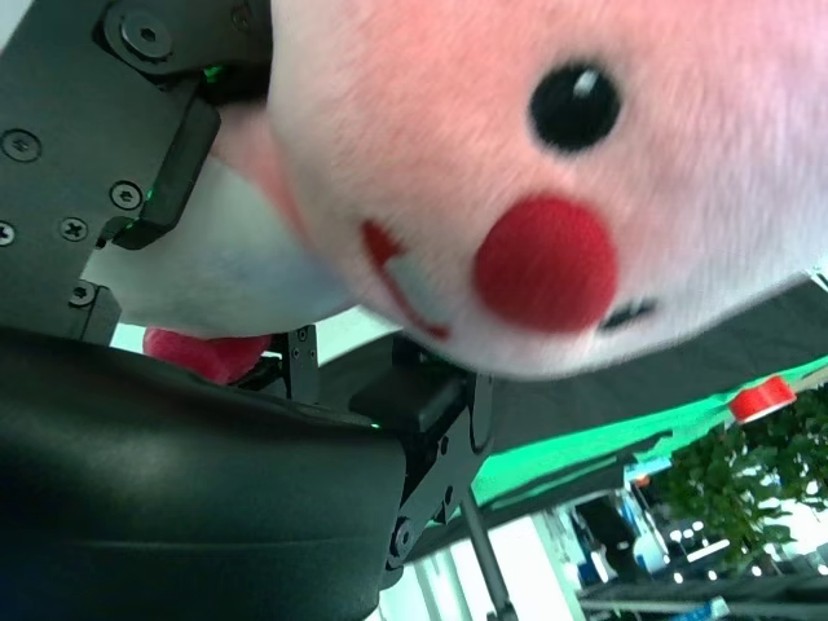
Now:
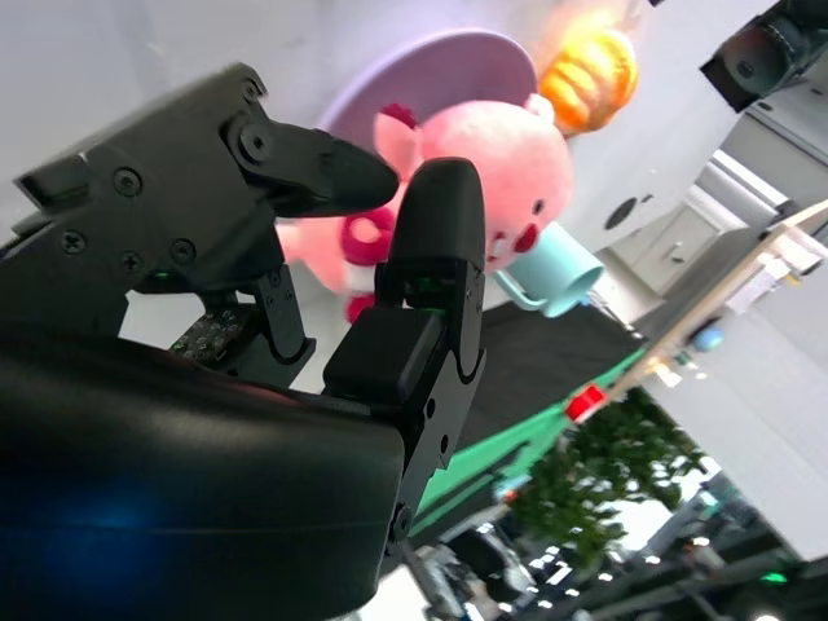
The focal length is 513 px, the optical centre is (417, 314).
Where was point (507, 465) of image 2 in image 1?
[640, 451]
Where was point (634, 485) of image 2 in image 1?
[813, 488]
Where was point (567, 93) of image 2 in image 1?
out of view
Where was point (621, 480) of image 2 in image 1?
[797, 478]
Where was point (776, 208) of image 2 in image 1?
out of view
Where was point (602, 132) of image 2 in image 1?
out of view
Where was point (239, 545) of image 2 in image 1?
on the gripper
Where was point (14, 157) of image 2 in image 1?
out of view
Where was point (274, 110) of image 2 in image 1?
out of view
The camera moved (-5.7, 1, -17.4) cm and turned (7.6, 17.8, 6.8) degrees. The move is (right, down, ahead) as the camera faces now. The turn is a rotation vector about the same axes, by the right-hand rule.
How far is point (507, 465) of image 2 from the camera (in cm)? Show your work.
In image 1: (640, 451)
Lens distortion: small
Without the rotation = (640, 451) rotated by (-7.6, -17.8, -6.8) degrees = (491, 495)
Parallax in y = 495 - 465 = 30 px
Pixels from centre = 495 - 314 = 181 px
Depth = (focal length * move down - pixels from centre * move ahead) / parallax = (513 * 1 - 181 * (-17.4)) / 30 = (513 - (-3149.4)) / 30 = 3662.4 / 30 = 122.1 cm
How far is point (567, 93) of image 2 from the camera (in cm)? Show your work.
In image 1: out of view, so can't triangulate
Depth: about 36.7 cm
